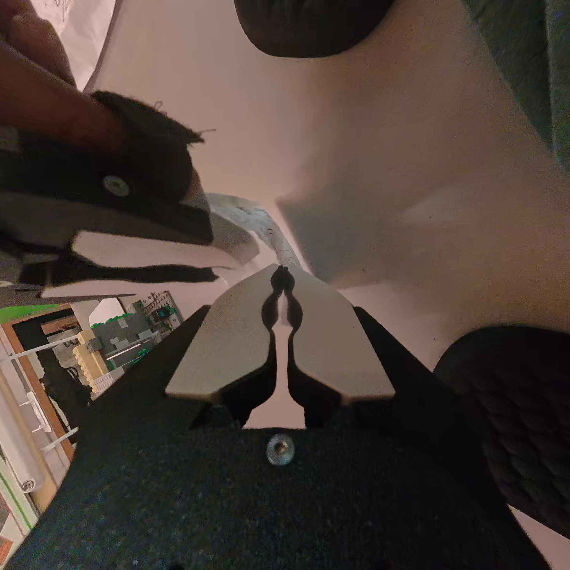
How far from the camera would you say the crumpled white paper slip at (262, 222) is?
A. 29 centimetres
B. 16 centimetres

B

When you look at this picture and think about how far things are from the camera, which would you say is nearer, the spot at pixel (395, 74) or the spot at pixel (299, 332)?
A. the spot at pixel (299, 332)
B. the spot at pixel (395, 74)

A

distance from camera to the spot at pixel (383, 92)?
A. 34 centimetres
B. 16 centimetres

B

How far is the spot at pixel (18, 258) from me, looking through this camera?
A. 6 centimetres
B. 12 centimetres

A

For this image, determine the depth of the spot at pixel (170, 375).
A. 7 centimetres
B. 14 centimetres
C. 3 centimetres
D. 28 centimetres

A

